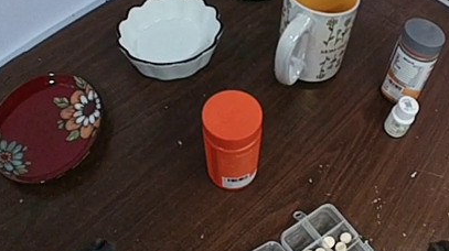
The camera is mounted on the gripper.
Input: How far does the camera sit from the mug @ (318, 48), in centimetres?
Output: 42.8 cm
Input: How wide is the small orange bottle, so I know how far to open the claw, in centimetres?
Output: 4.9 cm
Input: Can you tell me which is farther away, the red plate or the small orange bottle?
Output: The red plate
